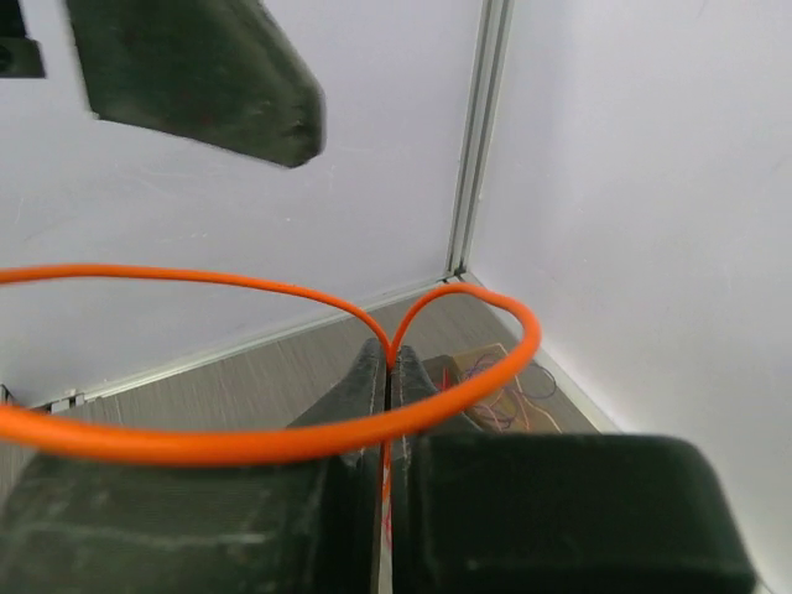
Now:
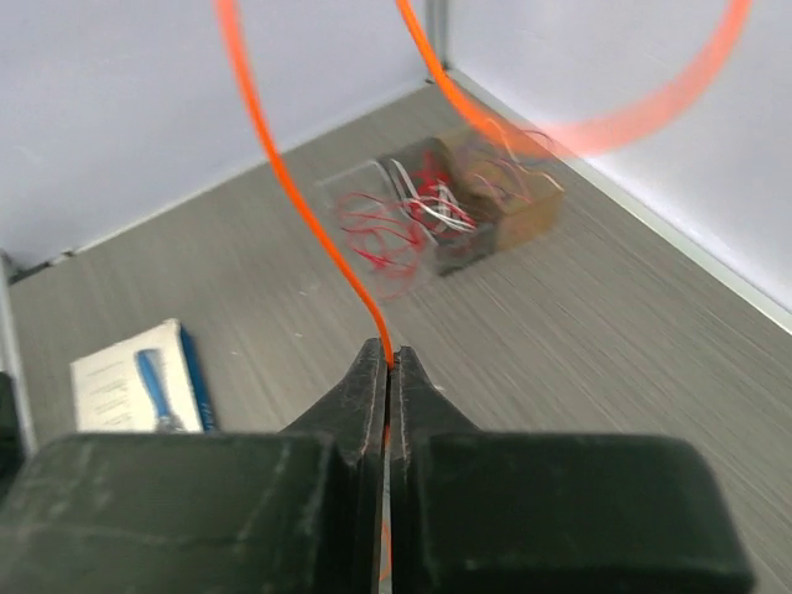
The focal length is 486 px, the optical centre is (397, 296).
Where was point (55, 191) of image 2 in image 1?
[76, 338]
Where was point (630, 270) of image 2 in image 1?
hidden
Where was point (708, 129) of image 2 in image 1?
[699, 404]
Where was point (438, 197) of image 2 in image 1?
hidden
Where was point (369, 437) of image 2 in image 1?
on the gripper
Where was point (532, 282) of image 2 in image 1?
hidden
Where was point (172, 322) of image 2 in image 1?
hidden
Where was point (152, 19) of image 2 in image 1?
[213, 211]
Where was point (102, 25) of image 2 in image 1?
[168, 213]
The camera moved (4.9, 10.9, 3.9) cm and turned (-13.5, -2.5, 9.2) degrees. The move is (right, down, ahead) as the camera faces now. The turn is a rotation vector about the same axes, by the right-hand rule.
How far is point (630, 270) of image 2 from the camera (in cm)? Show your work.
Match in image 1: hidden, so can't triangulate
Depth ≈ 54.5 cm
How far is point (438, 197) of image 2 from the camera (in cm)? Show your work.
Match in image 1: hidden, so can't triangulate
Depth ≈ 57.2 cm
